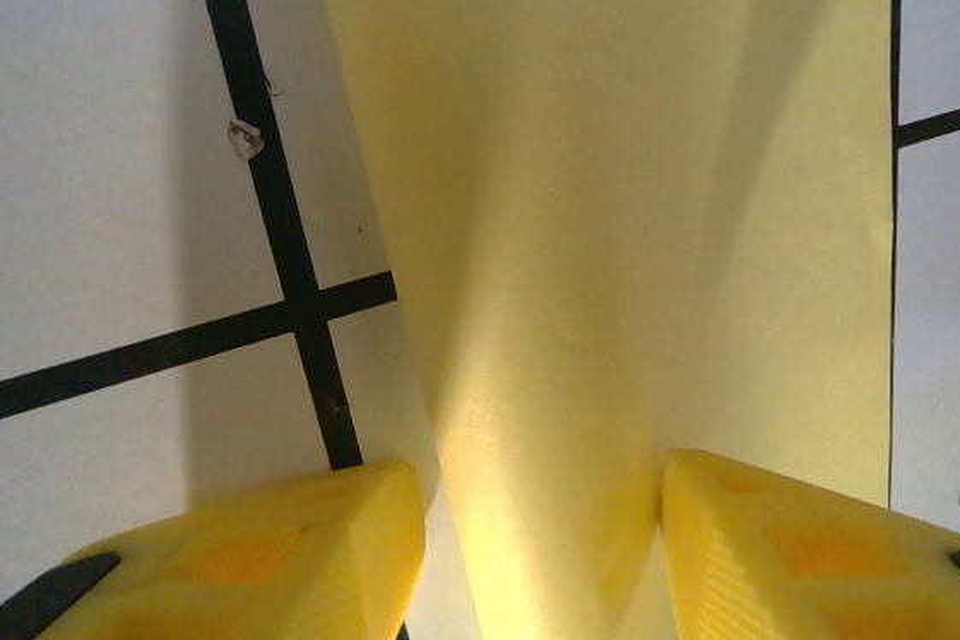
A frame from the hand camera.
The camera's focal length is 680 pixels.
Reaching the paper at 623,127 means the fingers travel one centimetre to the right, four centimetres up and two centimetres forward.
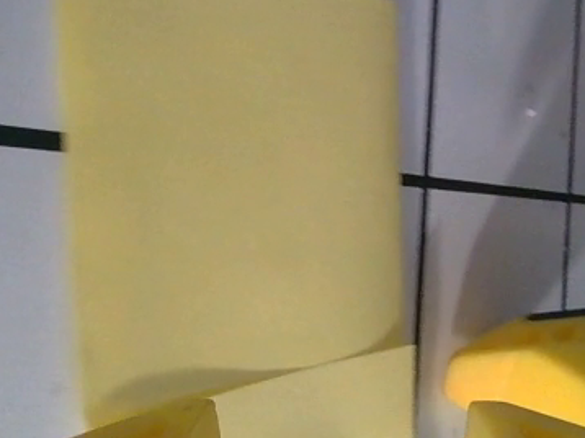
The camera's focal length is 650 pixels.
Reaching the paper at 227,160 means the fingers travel three centimetres to the left, one centimetre up and eight centimetres forward.
